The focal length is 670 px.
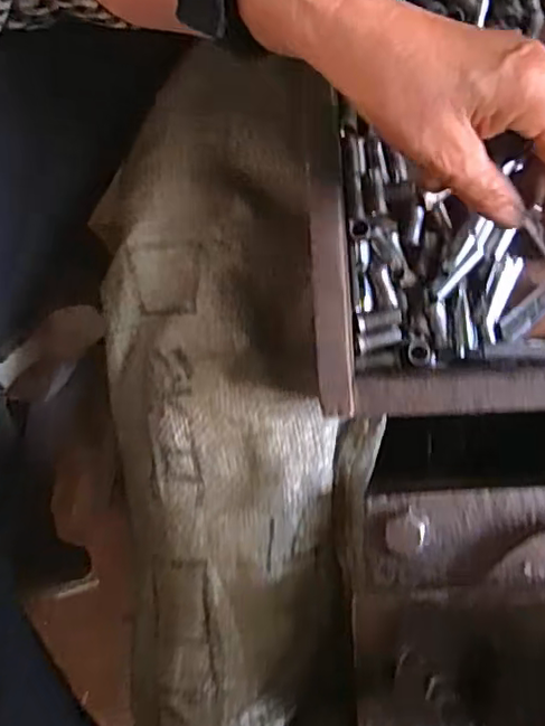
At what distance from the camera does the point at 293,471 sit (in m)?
0.379

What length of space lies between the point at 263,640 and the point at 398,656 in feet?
0.281

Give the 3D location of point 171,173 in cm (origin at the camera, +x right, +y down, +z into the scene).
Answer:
(-5.7, -11.3, 39.4)

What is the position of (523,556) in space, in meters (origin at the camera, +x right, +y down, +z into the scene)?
(0.125, 0.093, 0.328)

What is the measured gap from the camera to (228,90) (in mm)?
375

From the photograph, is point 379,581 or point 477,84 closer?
point 477,84

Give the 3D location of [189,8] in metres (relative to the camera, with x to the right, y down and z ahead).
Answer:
(-0.033, -0.145, 0.262)

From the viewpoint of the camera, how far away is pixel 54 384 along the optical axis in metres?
0.598

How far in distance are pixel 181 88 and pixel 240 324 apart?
0.468 feet

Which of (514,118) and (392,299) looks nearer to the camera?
(514,118)

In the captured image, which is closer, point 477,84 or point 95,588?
point 477,84

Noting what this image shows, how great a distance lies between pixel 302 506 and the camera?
0.378 meters

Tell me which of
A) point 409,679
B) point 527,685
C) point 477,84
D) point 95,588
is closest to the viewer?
point 477,84

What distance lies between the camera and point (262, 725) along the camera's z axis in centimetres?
38.5

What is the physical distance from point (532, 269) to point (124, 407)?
0.255 meters

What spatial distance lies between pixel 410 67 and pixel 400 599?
0.804 feet

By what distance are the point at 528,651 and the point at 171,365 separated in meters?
0.232

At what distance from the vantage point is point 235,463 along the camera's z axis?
384mm

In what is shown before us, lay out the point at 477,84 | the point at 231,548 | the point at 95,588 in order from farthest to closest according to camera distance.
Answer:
1. the point at 95,588
2. the point at 231,548
3. the point at 477,84

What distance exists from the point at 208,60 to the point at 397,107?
0.568ft

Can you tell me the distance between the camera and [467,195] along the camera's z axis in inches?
10.73

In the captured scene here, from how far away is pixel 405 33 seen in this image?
0.775 feet

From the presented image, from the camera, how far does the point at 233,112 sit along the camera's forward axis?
37.6 cm
